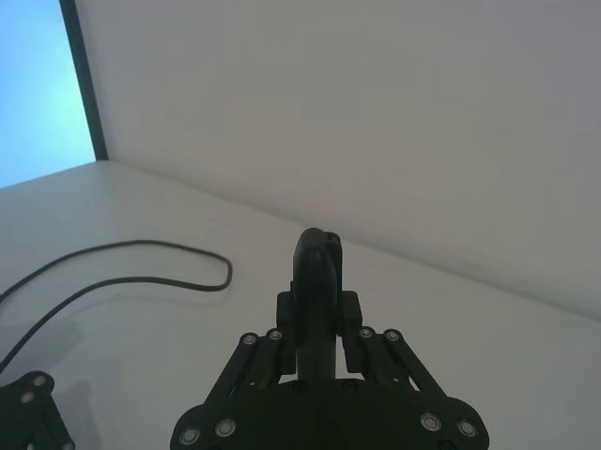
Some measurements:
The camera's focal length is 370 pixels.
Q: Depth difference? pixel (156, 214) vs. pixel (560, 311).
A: Pixel (156, 214) is 0.158 m farther back.
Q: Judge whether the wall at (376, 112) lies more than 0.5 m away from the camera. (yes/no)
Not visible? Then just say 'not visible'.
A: no
